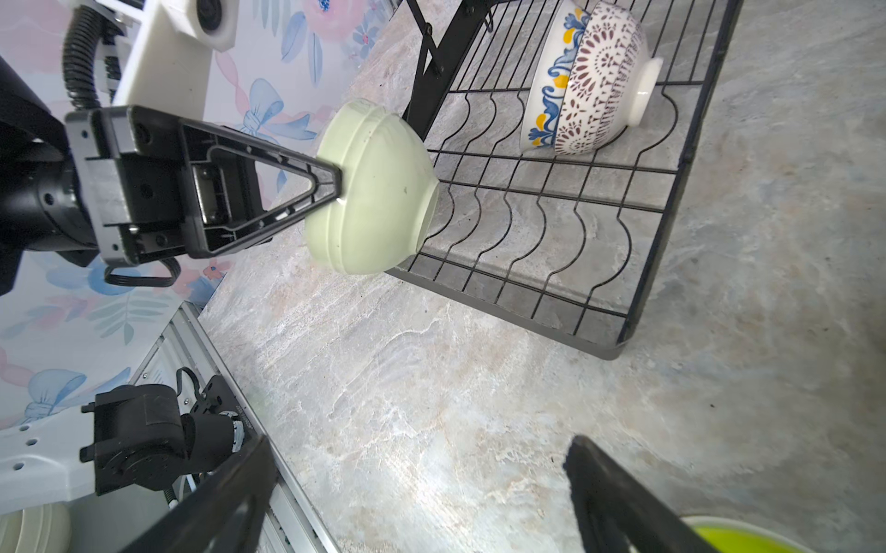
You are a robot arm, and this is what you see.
Prompt: Would the dish rack at x=549, y=233 be too far for the gripper if its fingertips can move just 100 mm?
Response: Yes

Prompt: Relative to the patterned bowl at x=613, y=75, is the gripper on the right or the left in this photo?
Response: left

Prompt: To put the patterned bowl at x=613, y=75 at the dish rack at x=549, y=233, which way in the frame must it move? Answer with up or down.
Response: down

Prompt: Looking at this image, if the gripper moves 100 mm forward, will the fingertips stop short of the patterned bowl at x=613, y=75?
Response: Yes

